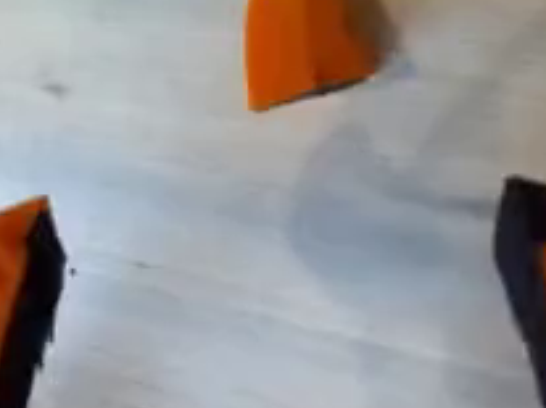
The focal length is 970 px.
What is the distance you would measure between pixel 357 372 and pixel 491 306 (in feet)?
0.18

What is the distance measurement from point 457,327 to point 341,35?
0.11 meters

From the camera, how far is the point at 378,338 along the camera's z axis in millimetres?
356

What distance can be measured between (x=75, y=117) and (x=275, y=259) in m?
0.10

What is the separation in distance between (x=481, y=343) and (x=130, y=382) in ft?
0.46

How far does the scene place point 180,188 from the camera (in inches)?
14.69

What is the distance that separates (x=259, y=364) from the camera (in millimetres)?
371

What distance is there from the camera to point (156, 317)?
0.38 metres

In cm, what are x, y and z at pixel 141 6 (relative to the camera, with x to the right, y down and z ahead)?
(-5.1, -7.6, 37.1)

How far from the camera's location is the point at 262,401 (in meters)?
0.37

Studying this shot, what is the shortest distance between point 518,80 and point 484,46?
0.055 ft

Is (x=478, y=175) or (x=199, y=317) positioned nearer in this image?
(x=478, y=175)

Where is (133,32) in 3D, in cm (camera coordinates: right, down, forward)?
(-5.4, -6.6, 37.3)

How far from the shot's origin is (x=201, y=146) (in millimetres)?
369

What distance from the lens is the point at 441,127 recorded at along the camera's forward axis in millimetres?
343

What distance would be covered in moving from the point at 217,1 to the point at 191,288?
0.363ft

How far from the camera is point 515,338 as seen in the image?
1.124 feet

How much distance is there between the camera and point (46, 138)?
15.24 inches

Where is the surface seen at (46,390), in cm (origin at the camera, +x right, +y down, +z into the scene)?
(-9.4, 7.8, 39.9)
